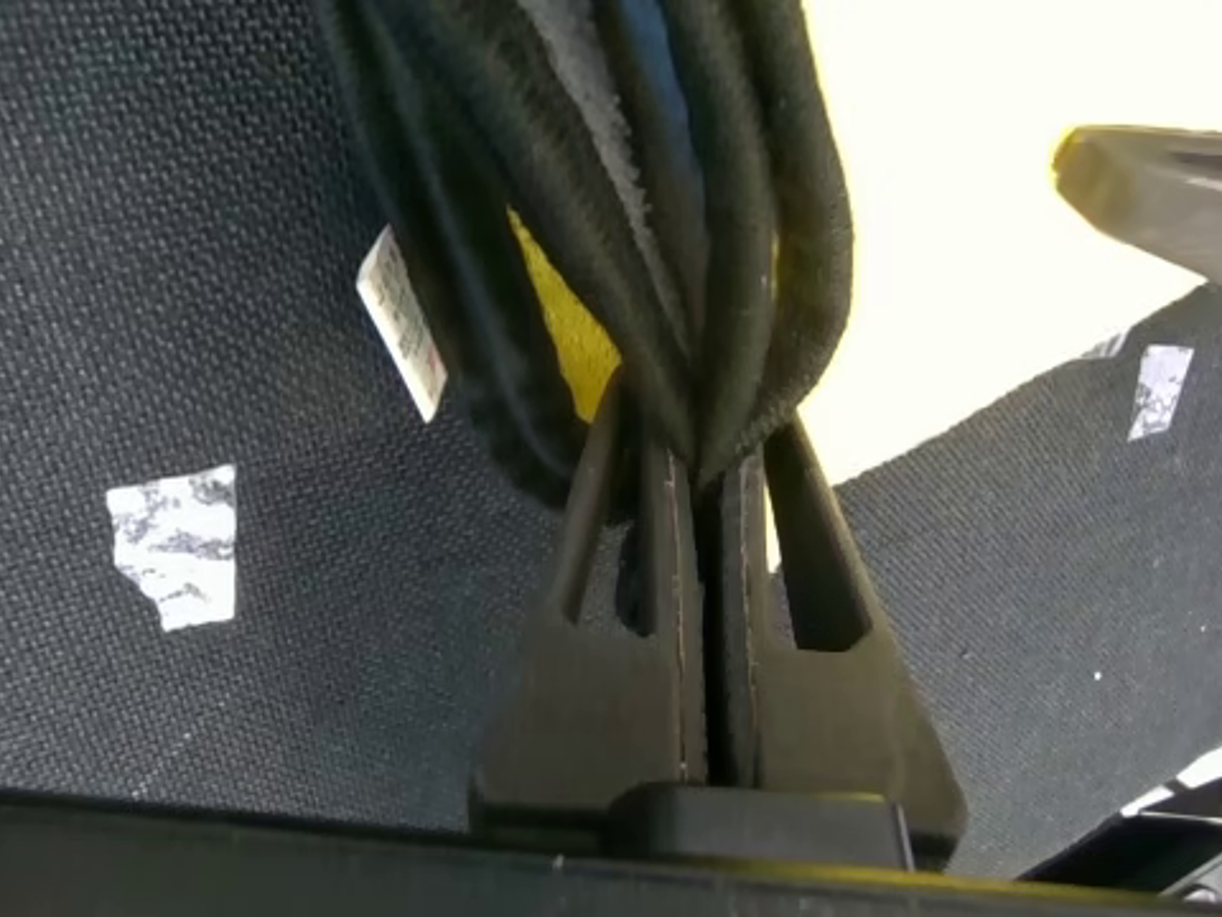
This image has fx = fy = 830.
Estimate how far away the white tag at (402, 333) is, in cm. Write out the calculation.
Physical size ≈ 2.7 cm
Opposite edges: (369, 247), (435, 416)
Size in the image = √((435 - 369)² + (416 - 247)²) = 181 px
Depth = focal length × physical size / size in the image = 830 × 2.7 / 181 = 12.4 cm
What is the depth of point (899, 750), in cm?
8.3
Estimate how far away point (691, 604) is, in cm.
9.7
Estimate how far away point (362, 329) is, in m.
0.12
